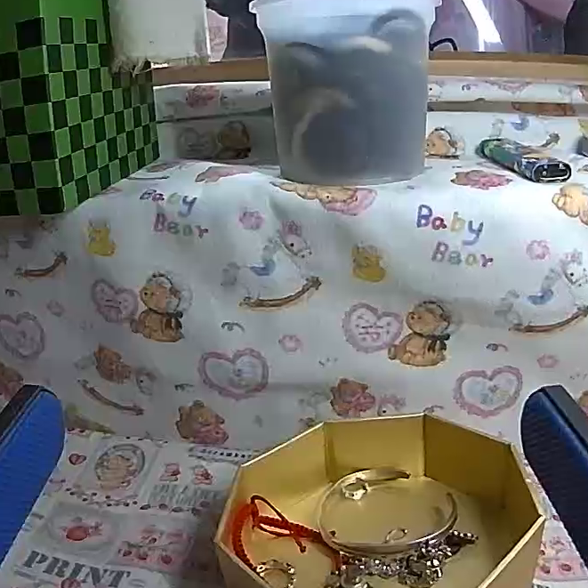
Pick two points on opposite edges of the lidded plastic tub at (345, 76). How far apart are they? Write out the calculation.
Actual span ≈ 7.8 cm
Edges: (269, 74), (428, 74)
Span in the image = 428 - 269 = 159 px
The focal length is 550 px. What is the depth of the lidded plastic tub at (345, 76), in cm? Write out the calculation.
Distance from the camera = focal length × actual span / span in the image = 550 × 7.8 / 159 = 27.0 cm
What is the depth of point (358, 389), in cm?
27.0
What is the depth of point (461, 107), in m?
0.334
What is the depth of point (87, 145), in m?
0.261
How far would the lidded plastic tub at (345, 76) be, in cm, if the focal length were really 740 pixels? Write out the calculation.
Distance from the camera = focal length × actual span / span in the image = 740 × 7.8 / 159 = 36.3 cm
